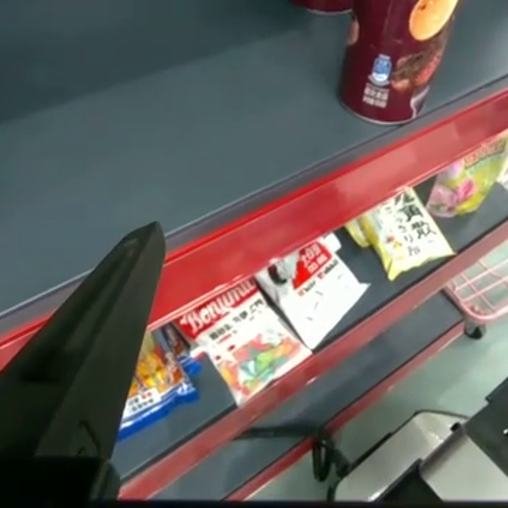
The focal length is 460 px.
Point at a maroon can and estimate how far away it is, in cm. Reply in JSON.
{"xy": [401, 27], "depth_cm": 27.1}
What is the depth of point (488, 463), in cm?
31.7
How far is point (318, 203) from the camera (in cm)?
29.7
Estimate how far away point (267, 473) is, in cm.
93.9
